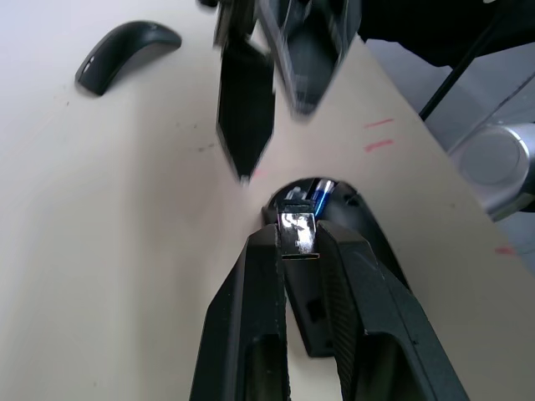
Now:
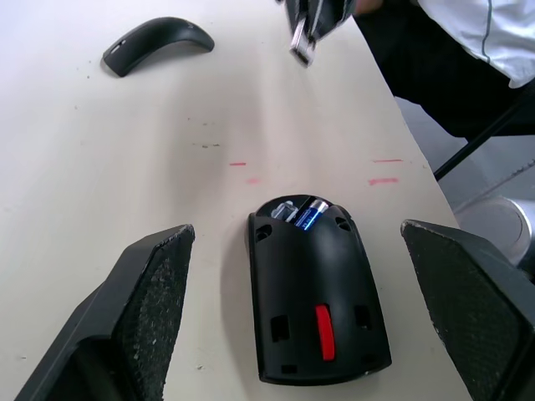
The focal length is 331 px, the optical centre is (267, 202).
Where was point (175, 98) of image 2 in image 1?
[159, 106]
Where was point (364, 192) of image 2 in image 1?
[363, 161]
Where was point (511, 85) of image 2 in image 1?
[485, 1]
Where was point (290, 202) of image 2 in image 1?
[297, 188]
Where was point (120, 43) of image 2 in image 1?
[90, 61]
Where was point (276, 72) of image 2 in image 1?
hidden
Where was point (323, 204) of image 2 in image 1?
[328, 183]
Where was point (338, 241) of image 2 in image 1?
[351, 218]
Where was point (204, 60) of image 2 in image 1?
[176, 57]
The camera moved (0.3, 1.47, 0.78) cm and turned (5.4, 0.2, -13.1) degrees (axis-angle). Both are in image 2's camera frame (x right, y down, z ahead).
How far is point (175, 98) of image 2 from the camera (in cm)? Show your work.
Match in image 1: (159, 106)
Lens distortion: small
Corrected for the turn = (159, 106) rotated by (-5.4, -0.2, 13.1) degrees = (181, 117)
Shift in y = 117 − 98 = 19 px
Pixels from centre = 117 − 202 = -85 px
Depth = (focal length × move down − pixels from centre × move ahead) / shift = (331 × 1.47 − (-85) × 0.78) / 19 = (486.57 − (-66.3)) / 19 = 552.87 / 19 = 29.1 cm
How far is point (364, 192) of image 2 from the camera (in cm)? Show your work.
Match in image 1: (363, 161)
Lens distortion: small
Corrected for the turn = (363, 161) rotated by (-5.4, -0.2, 13.1) degrees = (365, 215)
Shift in y = 215 − 192 = 23 px
Pixels from centre = 215 − 202 = 13 px
Depth = (focal length × move down − pixels from centre × move ahead) / shift = (331 × 1.47 − 13 × 0.78) / 23 = (486.57 − 10.14) / 23 = 476.43 / 23 = 20.7 cm
